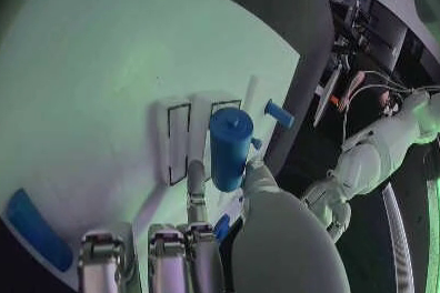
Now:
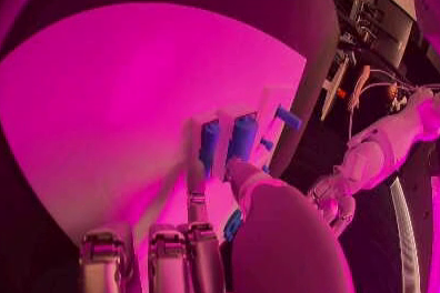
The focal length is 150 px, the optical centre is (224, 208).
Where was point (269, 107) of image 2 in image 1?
[259, 100]
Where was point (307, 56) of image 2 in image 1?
[300, 51]
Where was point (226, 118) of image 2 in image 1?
[203, 102]
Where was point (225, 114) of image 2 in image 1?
[201, 99]
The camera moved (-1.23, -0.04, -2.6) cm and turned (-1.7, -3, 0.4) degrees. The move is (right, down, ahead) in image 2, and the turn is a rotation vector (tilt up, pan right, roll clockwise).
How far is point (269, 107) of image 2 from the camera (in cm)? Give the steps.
Match in image 1: (259, 100)
Lens distortion: too large to triangulate
Depth by eye ≈ 19.6 cm
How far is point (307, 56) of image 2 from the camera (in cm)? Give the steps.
Match in image 1: (300, 51)
Lens distortion: too large to triangulate
Depth by eye ≈ 21.2 cm
